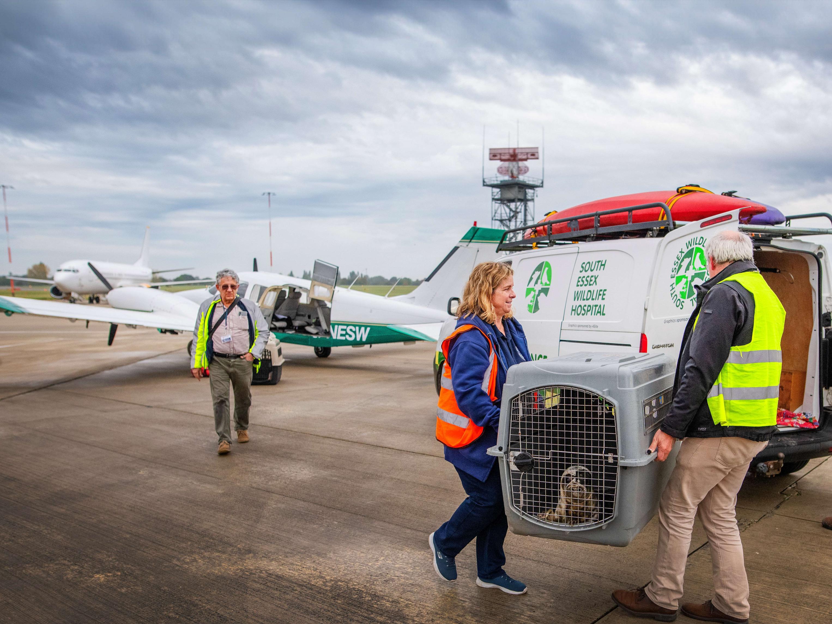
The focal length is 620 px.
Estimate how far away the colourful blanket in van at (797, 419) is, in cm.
461.7
